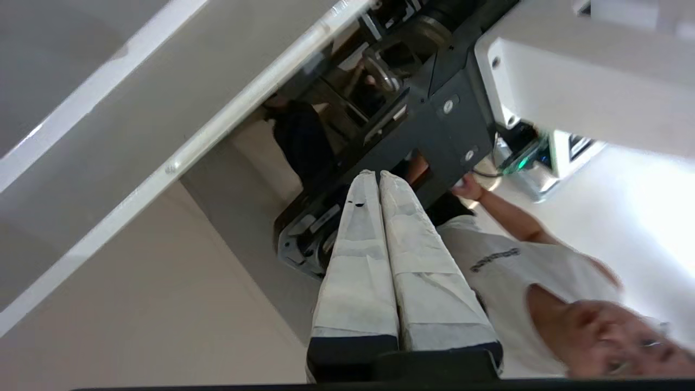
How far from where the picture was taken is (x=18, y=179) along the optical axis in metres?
0.20

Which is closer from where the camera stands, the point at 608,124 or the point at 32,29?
the point at 32,29

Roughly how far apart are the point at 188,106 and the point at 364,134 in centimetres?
22.4

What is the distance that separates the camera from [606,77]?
0.32 m

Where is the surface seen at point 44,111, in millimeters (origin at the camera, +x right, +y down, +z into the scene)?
(-166, -50, 195)

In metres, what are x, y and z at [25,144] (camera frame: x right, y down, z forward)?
(-0.176, -0.032, 0.195)

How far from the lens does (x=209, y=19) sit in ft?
0.63

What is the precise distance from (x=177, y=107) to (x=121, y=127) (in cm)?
3.3

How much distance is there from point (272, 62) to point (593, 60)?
299mm

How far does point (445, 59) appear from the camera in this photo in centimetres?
39.0

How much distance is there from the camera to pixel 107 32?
192 millimetres

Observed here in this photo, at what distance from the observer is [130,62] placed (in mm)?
192

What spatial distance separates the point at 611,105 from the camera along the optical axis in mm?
337

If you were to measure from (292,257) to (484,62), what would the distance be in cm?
30.3

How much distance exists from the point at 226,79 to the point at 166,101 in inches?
1.39

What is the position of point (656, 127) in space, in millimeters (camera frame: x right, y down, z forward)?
(282, -68, 320)

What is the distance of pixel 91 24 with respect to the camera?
0.637 feet

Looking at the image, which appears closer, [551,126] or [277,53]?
[277,53]

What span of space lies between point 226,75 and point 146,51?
46 mm

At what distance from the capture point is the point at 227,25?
0.627 feet
